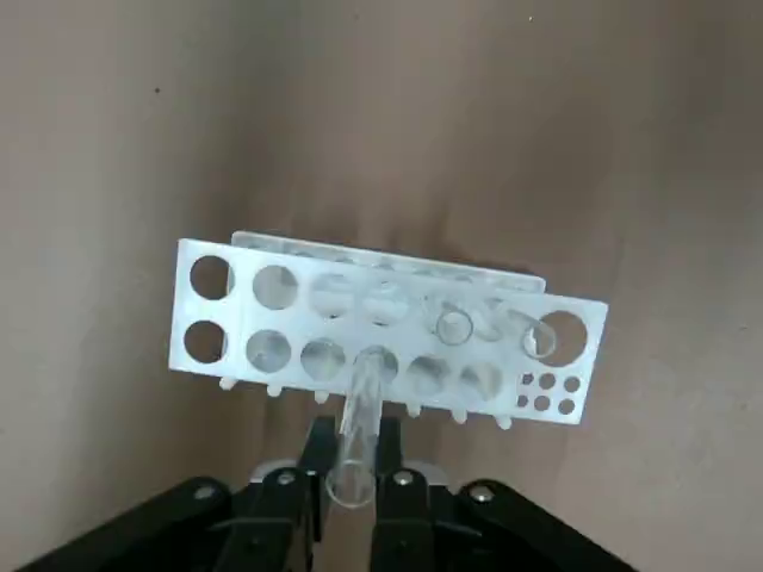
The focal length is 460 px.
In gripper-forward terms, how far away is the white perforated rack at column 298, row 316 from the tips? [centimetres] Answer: 8.1 cm forward.
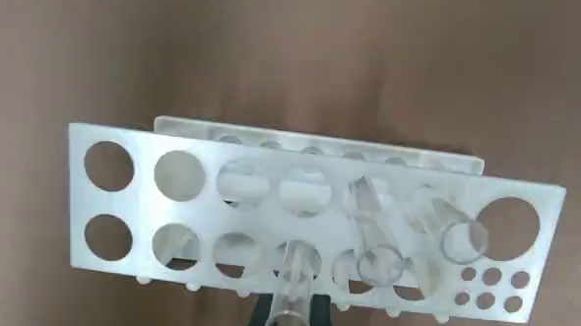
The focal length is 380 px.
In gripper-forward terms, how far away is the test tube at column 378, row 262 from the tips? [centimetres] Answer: 1.5 cm forward.
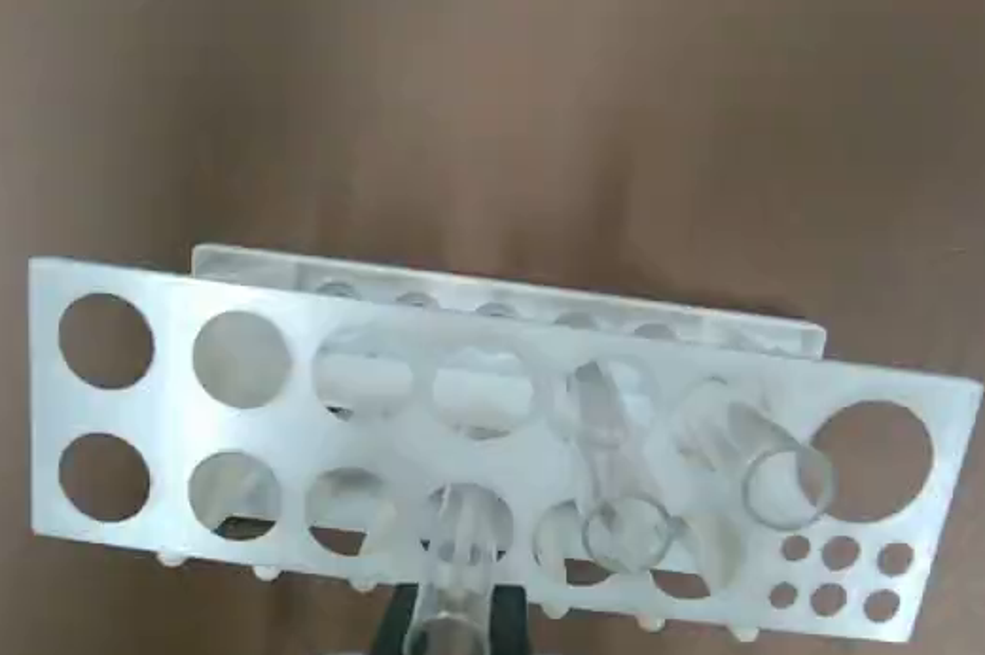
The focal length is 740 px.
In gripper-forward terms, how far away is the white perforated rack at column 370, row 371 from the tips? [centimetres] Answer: 2.8 cm forward.
